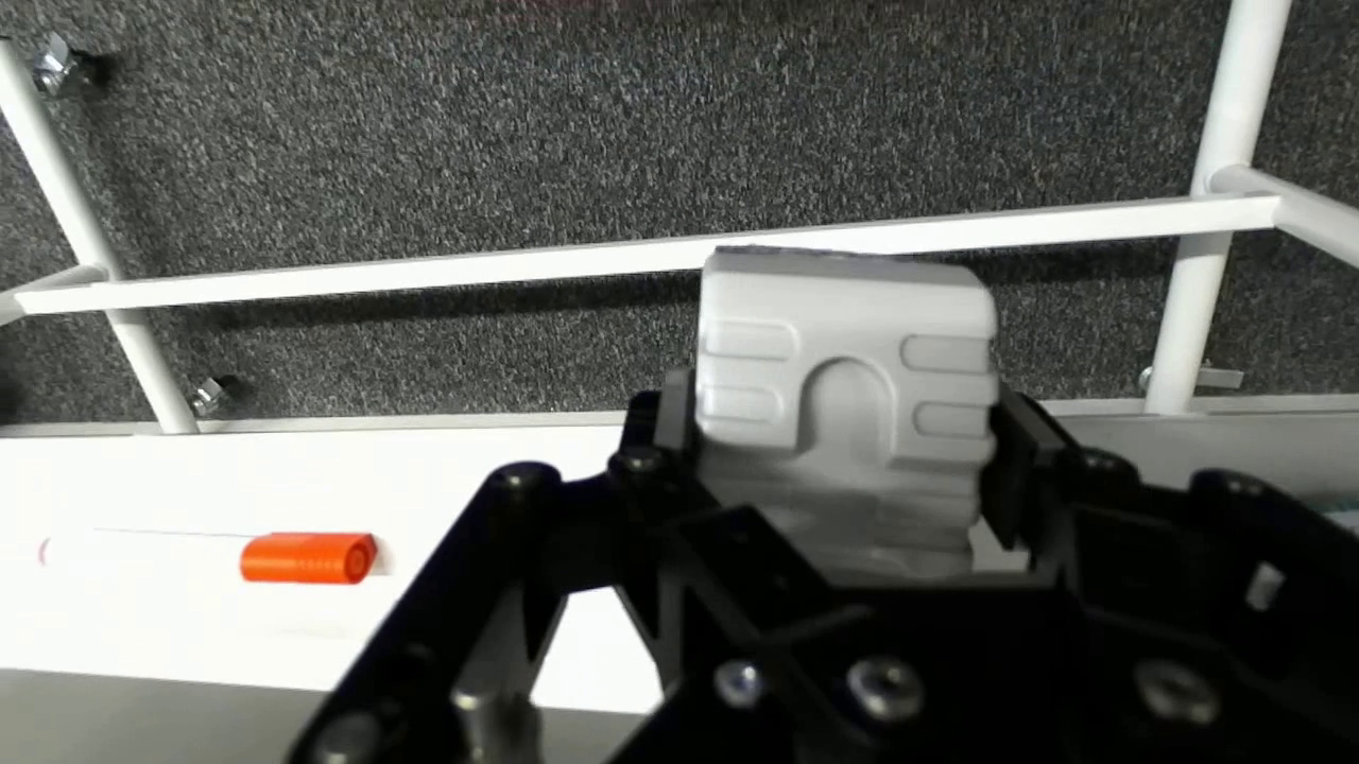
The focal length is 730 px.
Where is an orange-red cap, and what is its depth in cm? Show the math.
Pixel: (299, 558)
Edges: (241, 558), (374, 558)
Apparent span = 374 − 241 = 133 px
Real span ≈ 4.5 cm
Distance from the camera = focal length × real span ÷ apparent span = 730 × 4.5 ÷ 133 = 24.7 cm
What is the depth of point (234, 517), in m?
0.266
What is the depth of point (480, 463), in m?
0.244
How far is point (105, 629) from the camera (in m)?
0.279
